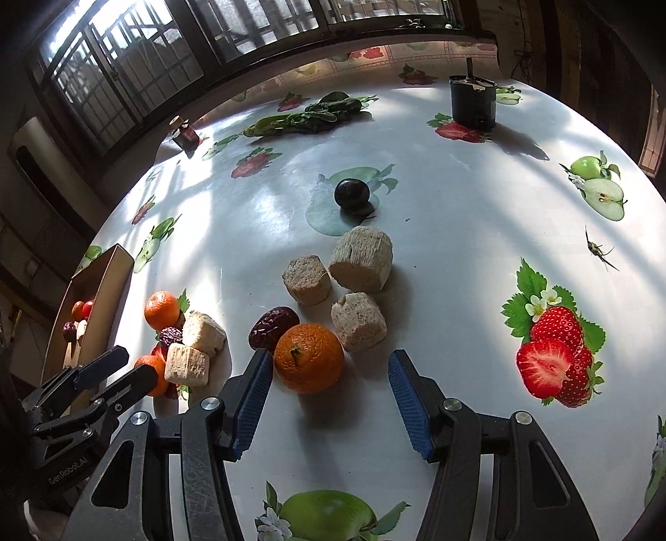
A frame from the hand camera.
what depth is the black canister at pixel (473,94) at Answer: 18.8 centimetres
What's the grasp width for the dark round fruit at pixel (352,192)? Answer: 2.7 centimetres
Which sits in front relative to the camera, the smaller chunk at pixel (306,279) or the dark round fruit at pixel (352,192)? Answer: The smaller chunk
